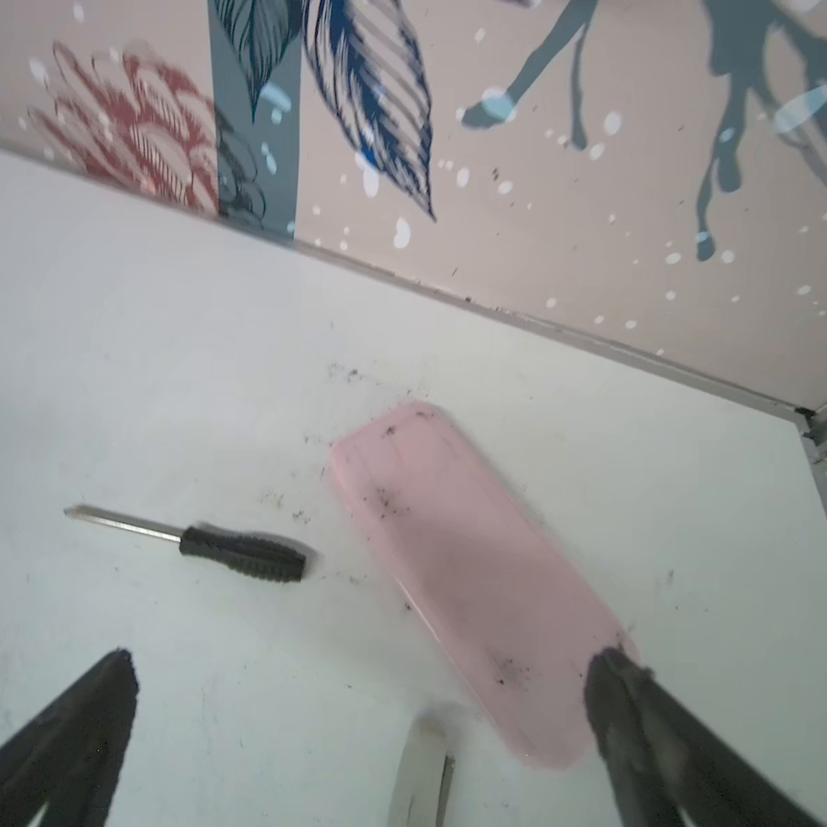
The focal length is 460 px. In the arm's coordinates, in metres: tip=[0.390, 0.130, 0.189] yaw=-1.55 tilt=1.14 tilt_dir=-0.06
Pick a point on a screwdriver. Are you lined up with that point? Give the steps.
Screwdriver: at (259, 558)
Where the gripper would land, going straight down: (300, 744)
Error right in the image ≈ -0.031 m
Error up in the image ≈ 0.083 m
Image right, in the arm's axes = (cos(yaw), sin(yaw)) = (cos(-1.55), sin(-1.55)) = (0.021, -1.000)
Image up, in the arm's axes = (-sin(yaw), cos(yaw)) = (1.000, 0.021)
Move = error right × image right + error up × image up = -0.031 × (0.021, -1.000) + 0.083 × (1.000, 0.021) = (0.082, 0.033) m
New position = tip + move = (0.390, 0.130) + (0.082, 0.033) = (0.472, 0.163) m
Distance to move = √(0.082² + 0.033²) = 0.088 m
Lined up (within 0.02 m)? 0.088 ≥ 0.02, so no
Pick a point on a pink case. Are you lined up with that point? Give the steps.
Pink case: at (521, 624)
Where the gripper would land, going straight down: (300, 744)
Error right in the image ≈ 0.114 m
Error up in the image ≈ 0.049 m
Image right, in the arm's axes = (cos(yaw), sin(yaw)) = (cos(-1.55), sin(-1.55)) = (0.021, -1.000)
Image up, in the arm's axes = (-sin(yaw), cos(yaw)) = (1.000, 0.021)
Move = error right × image right + error up × image up = 0.114 × (0.021, -1.000) + 0.049 × (1.000, 0.021) = (0.051, -0.113) m
New position = tip + move = (0.390, 0.130) + (0.051, -0.113) = (0.441, 0.017) m
Distance to move = √(0.051² + (-0.113)²) = 0.124 m
Lined up (within 0.02 m)? 0.124 ≥ 0.02, so no
